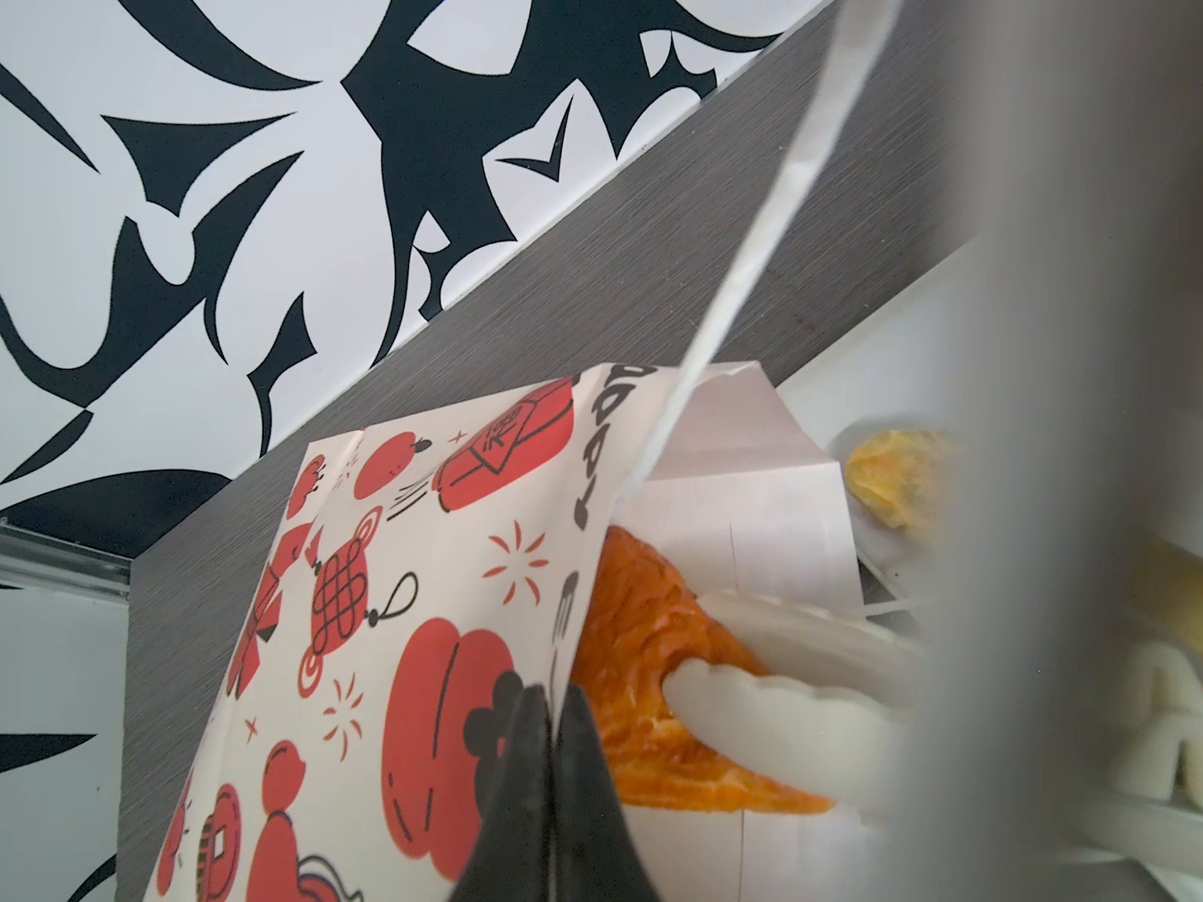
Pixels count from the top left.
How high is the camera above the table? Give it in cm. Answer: It's 29.6 centimeters up.
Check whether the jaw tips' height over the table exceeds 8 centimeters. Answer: yep
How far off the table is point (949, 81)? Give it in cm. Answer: It's 0.0 centimeters up.
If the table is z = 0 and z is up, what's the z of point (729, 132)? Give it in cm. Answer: Its height is 0.0 centimeters.
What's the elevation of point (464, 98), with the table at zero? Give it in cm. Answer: Its height is 11.3 centimeters.
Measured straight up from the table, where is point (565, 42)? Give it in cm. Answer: It's 9.7 centimeters up.
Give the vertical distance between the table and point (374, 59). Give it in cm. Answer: It's 17.0 centimeters up.
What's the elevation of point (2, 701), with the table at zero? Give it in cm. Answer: Its height is 4.9 centimeters.
